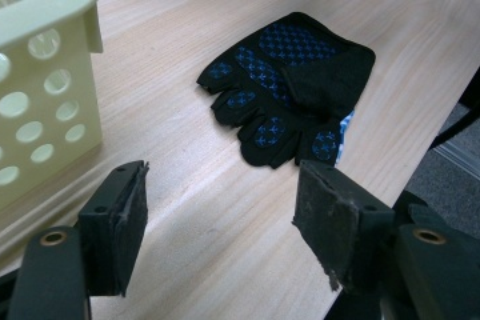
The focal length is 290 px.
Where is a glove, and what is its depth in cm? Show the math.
Position in the image: (288, 76)
Edge pixels: (219, 57), (338, 122)
Apparent span = √((338 − 219)² + (122 − 57)²) = 136 px
Real span ≈ 8.1 cm
Depth = focal length × real span / apparent span = 290 × 8.1 / 136 = 17.3 cm
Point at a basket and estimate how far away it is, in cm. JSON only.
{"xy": [8, 116], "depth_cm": 8.8}
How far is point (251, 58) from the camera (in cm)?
18.3
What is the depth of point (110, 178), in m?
0.084
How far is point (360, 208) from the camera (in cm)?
6.6
